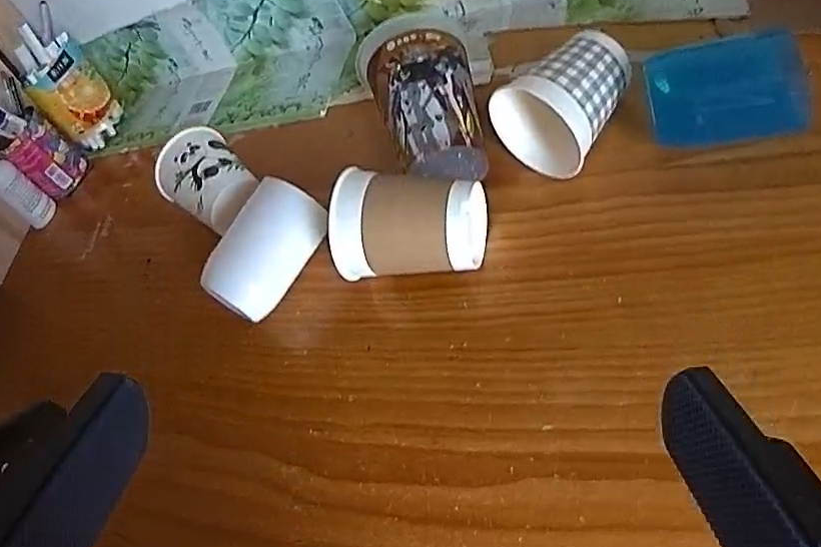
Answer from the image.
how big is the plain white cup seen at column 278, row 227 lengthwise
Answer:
Approximately 93 millimeters
